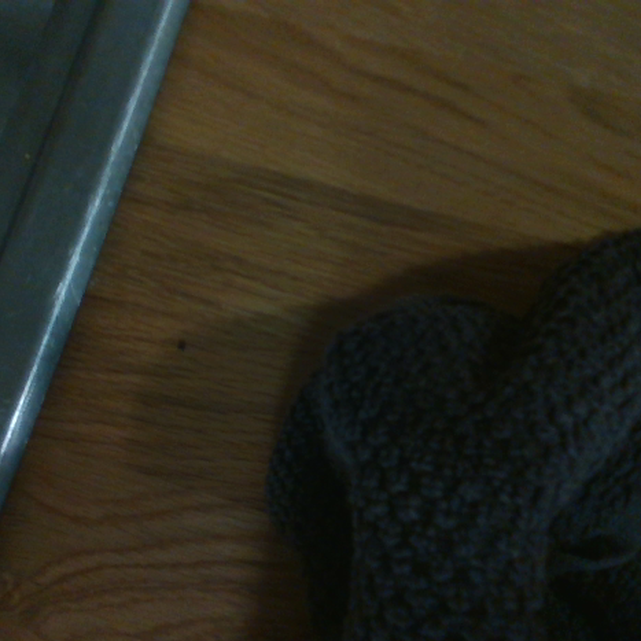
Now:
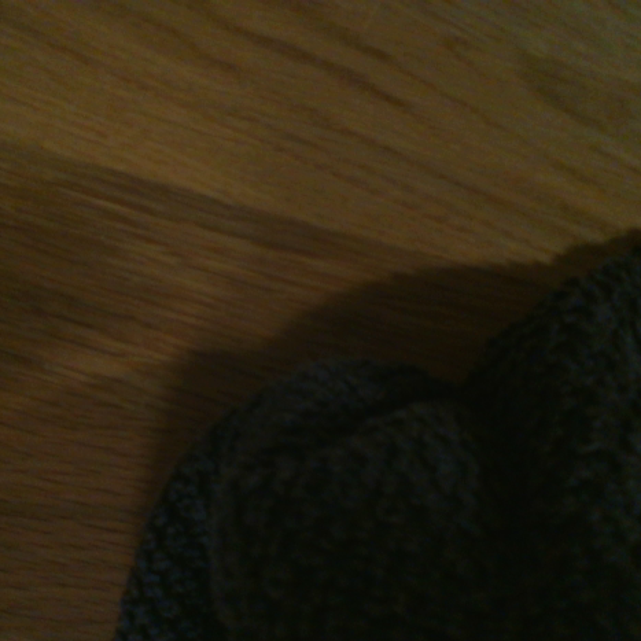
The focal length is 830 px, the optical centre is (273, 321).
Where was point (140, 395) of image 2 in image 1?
[289, 328]
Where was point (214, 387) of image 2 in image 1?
[343, 322]
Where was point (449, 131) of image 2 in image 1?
[516, 140]
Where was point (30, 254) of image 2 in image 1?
[212, 229]
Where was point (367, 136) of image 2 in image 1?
[455, 144]
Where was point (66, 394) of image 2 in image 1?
[237, 326]
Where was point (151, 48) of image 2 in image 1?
[298, 85]
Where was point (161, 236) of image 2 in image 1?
[304, 216]
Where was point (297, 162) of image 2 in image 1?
[403, 163]
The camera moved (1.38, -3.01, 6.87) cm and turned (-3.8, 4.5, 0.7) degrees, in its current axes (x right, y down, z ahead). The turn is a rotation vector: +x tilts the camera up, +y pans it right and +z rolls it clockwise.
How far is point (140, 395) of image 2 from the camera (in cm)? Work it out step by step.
Same point in image 1: (289, 328)
Lens distortion: small
Corrected for the turn = (289, 328) rotated by (3.8, -4.5, -0.7) degrees = (223, 273)
Parallax in y = 273 − 395 = -122 px
Pixels from centre = 273 − 321 = -48 px
Depth = (focal length × move down − pixels from centre × move ahead) ÷ parallax = (830 × (-3.01) − (-48) × 6.87) ÷ (-122) = (-2498.3 − (-329.76)) ÷ (-122) = -2168.54 ÷ (-122) = 17.8 cm
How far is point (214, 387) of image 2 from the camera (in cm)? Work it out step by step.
Same point in image 1: (343, 322)
Lens distortion: small
Corrected for the turn = (343, 322) rotated by (3.8, -4.5, -0.7) degrees = (277, 266)
Parallax in y = 266 − 387 = -121 px
Pixels from centre = 266 − 321 = -55 px
Depth = (focal length × move down − pixels from centre × move ahead) ÷ parallax = (830 × (-3.01) − (-55) × 6.87) ÷ (-121) = (-2498.3 − (-377.85)) ÷ (-121) = -2120.45 ÷ (-121) = 17.5 cm
